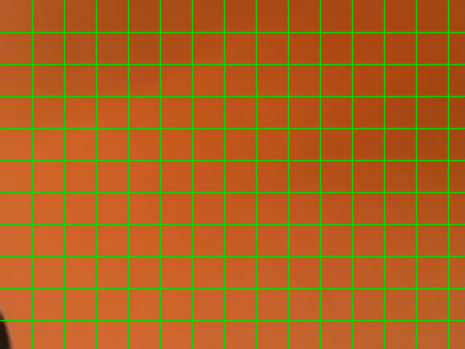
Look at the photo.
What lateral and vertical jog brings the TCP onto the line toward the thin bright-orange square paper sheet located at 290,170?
right by 3 millimetres, up by 10 millimetres

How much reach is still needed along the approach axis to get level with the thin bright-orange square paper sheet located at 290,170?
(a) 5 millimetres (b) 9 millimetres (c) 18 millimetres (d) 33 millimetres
(d)

